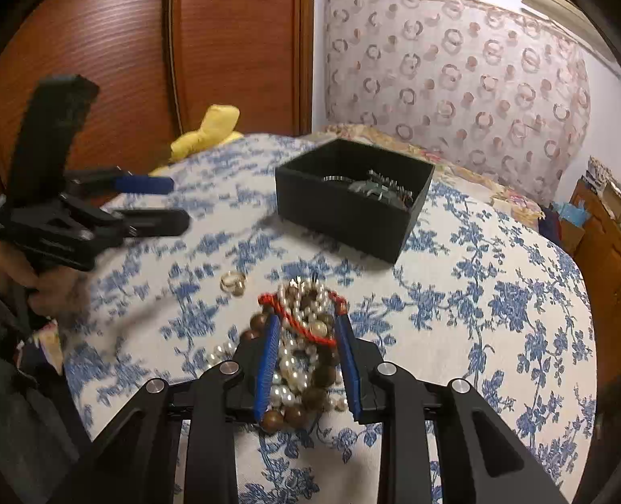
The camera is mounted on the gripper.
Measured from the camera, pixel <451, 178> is 102.1 centimeters away.
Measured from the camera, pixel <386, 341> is 15.5 centimeters away.
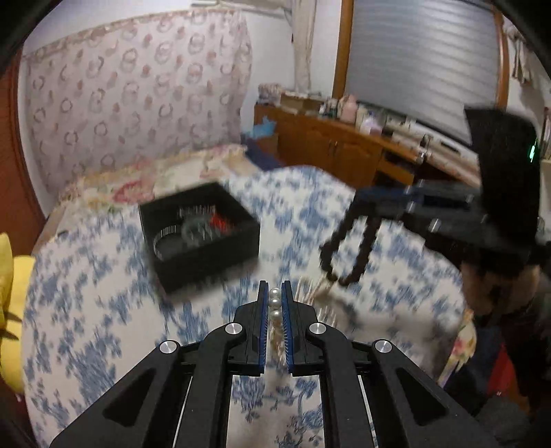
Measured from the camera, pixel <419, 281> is 25.8 centimeters away.
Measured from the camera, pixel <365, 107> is 151.7 centimeters away.
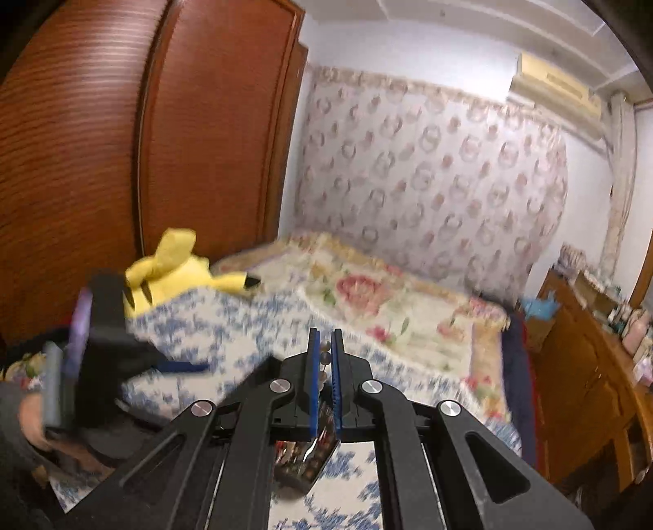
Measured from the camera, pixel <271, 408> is 6.8 centimeters away.
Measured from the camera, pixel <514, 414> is 57.0 centimeters away.
